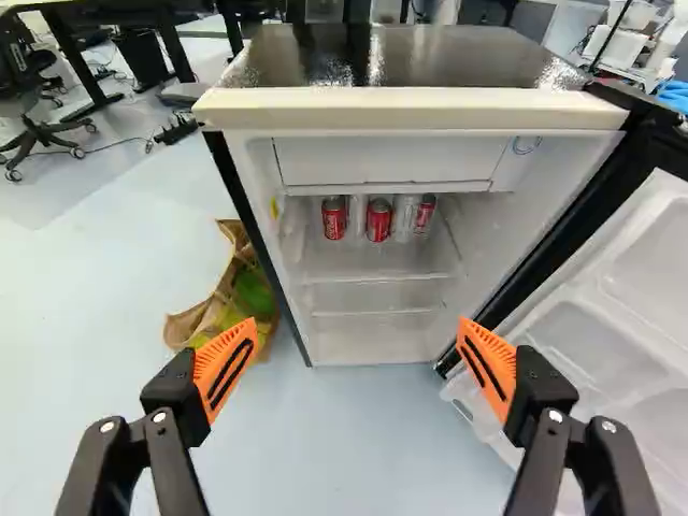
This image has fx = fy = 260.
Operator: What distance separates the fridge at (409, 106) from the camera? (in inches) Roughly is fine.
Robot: 9 in, roughly.
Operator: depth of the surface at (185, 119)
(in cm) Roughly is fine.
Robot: Approximately 181 cm.
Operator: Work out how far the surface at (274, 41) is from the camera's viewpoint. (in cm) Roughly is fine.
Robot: 37 cm from the camera.
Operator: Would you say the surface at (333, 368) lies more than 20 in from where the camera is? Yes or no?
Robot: yes
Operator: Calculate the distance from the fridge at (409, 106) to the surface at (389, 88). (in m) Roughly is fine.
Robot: Just about 0.04 m.
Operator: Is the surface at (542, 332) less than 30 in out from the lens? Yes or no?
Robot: yes
